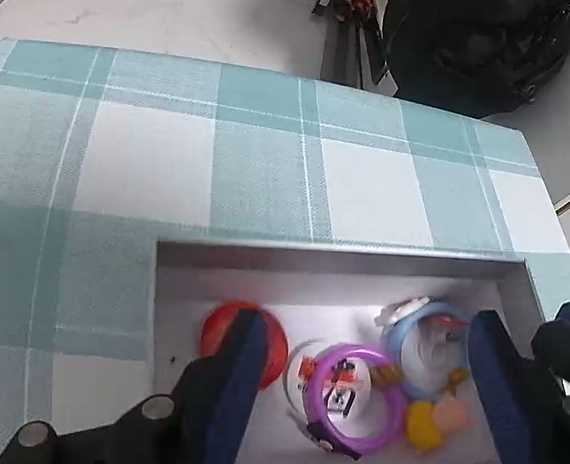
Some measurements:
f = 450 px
In the actual world, point (x=104, y=396) is how far from point (x=217, y=173)?
A) 6.2 cm
B) 2.9 cm
C) 28.8 cm
D) 13.4 cm
D) 13.4 cm
Distance from camera to point (x=564, y=194): does it exceed 30 cm?
A) Yes
B) No
A) Yes
Determine the additional camera distance of point (x=568, y=9) over point (x=331, y=191).
A) 5.9 cm
B) 8.4 cm
C) 12.0 cm
B) 8.4 cm
What's the camera depth reading for point (x=104, y=396)?
A) 6.0 cm
B) 17.6 cm
C) 10.3 cm
B) 17.6 cm
Of the two, point (x=217, y=173) and point (x=385, y=365), which one is farther back?
A) point (x=217, y=173)
B) point (x=385, y=365)
A) point (x=217, y=173)
